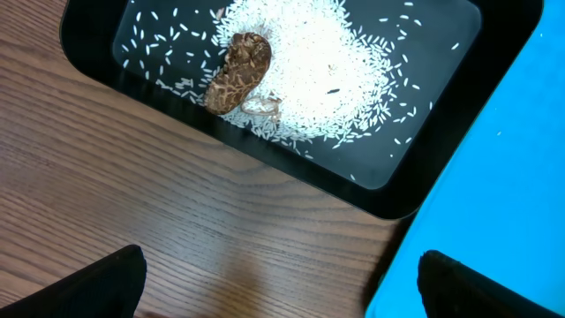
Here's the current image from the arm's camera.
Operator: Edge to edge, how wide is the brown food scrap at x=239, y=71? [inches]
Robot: approximately 1.1 in
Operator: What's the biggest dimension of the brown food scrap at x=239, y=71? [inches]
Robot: approximately 2.4 in
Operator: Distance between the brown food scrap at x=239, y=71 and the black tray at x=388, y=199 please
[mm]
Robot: approximately 158 mm
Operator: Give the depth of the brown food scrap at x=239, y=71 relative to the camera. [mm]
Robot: approximately 199 mm
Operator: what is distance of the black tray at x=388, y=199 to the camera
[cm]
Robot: approximately 24.2 cm
